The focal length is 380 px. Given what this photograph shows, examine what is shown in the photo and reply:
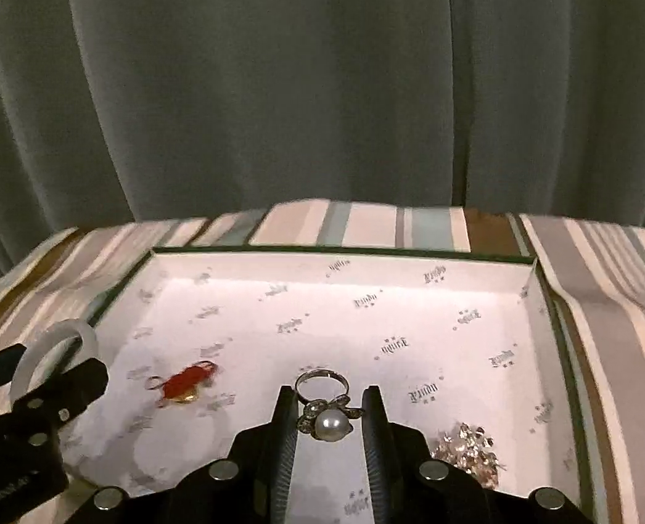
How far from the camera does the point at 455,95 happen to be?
20.45 inches

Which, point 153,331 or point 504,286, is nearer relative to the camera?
point 504,286

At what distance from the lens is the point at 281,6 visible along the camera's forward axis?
1.563ft

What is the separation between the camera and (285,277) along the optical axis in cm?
30.7

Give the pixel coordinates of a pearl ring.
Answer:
(329, 414)

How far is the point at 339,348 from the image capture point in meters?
0.248

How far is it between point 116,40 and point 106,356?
0.588 metres

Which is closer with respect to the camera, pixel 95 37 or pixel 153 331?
pixel 153 331

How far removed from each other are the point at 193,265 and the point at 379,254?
0.164m

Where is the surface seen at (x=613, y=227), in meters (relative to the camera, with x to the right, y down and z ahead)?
(0.346, -0.053, 0.355)

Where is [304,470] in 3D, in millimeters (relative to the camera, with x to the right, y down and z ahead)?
(-10, 110, 179)

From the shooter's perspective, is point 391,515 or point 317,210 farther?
point 317,210

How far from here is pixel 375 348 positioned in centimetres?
24.2

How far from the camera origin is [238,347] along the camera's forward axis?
0.259 meters

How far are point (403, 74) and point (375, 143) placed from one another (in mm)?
127

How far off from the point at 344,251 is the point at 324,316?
0.052m

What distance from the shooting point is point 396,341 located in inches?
9.67

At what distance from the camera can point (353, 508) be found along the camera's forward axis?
15.8 cm
